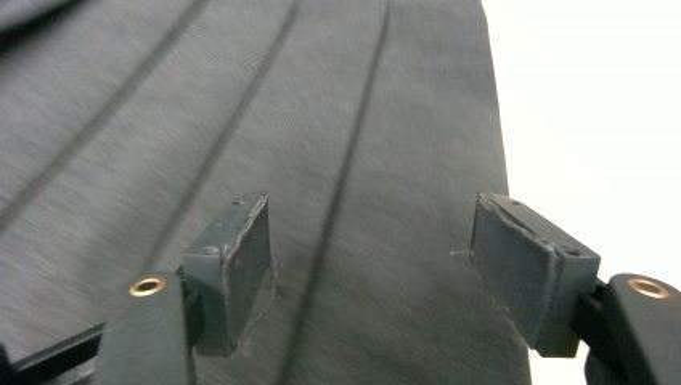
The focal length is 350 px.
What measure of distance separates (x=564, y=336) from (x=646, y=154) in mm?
121

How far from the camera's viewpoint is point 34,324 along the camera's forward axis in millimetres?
112

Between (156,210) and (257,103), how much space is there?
6.2 cm

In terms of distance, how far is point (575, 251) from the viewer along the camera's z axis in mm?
62

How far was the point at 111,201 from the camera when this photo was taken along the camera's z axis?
133 millimetres

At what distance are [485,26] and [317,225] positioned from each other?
13.9cm

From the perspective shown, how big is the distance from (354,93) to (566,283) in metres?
0.119

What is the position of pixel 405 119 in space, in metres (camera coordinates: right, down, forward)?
(0.028, -0.031, 0.151)

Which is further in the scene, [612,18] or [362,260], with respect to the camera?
[612,18]

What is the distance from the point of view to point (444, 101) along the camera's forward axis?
0.509 feet

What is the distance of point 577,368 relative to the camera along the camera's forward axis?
0.091m

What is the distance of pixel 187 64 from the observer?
16.7cm

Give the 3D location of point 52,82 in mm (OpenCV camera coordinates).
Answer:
(-136, -52, 164)

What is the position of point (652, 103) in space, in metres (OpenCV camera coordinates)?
(0.139, -0.039, 0.154)

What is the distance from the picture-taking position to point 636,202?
0.130m

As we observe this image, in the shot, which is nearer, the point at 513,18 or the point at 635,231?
the point at 635,231

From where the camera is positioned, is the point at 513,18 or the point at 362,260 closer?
the point at 362,260

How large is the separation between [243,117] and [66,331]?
0.098 metres

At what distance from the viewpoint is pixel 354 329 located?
0.110 metres

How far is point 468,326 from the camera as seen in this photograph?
9.4 cm

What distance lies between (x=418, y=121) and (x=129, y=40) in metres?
0.151
